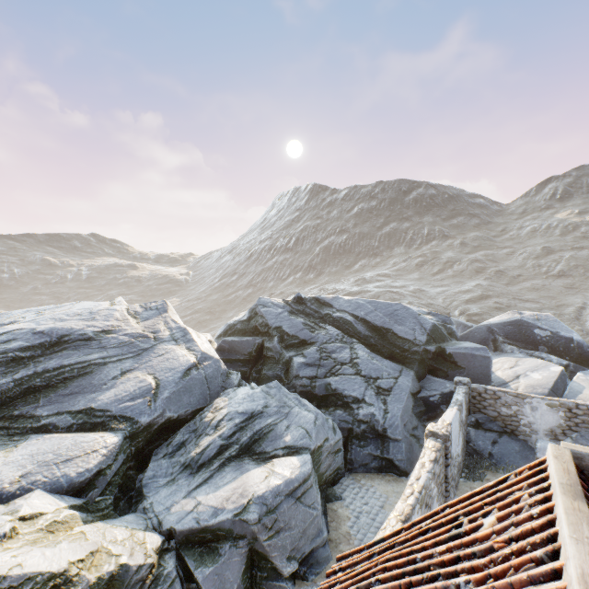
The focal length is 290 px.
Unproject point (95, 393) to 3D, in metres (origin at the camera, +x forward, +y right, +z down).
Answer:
(11.55, -7.82, 3.88)

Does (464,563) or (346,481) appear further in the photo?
(346,481)

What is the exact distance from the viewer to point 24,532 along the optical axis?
613 centimetres

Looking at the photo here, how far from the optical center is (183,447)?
35.9ft

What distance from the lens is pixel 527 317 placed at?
21.4 meters

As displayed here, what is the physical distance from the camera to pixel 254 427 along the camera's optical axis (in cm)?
1120

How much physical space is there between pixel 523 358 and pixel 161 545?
830 inches

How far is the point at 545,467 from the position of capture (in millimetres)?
3504

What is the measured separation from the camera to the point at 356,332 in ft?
59.7

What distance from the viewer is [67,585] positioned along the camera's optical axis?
5648 millimetres

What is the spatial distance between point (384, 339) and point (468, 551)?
15.5m

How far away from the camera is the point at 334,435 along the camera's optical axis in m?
11.7

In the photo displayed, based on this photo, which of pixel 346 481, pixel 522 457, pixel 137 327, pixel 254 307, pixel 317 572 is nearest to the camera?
pixel 317 572

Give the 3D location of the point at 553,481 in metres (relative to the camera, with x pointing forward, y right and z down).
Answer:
(3.10, 2.73, 1.97)

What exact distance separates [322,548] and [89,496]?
684 cm

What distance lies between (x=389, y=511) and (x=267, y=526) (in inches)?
196

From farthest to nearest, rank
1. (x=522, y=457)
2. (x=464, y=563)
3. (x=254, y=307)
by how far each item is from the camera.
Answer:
(x=254, y=307) → (x=522, y=457) → (x=464, y=563)

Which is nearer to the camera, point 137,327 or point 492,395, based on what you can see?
point 492,395

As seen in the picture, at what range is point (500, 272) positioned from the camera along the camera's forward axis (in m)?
53.1

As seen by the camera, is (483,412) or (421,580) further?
(483,412)

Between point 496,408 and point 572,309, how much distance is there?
35.5 metres

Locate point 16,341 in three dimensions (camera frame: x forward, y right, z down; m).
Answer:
(12.90, -12.19, 2.08)

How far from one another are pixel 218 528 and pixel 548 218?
96110 millimetres
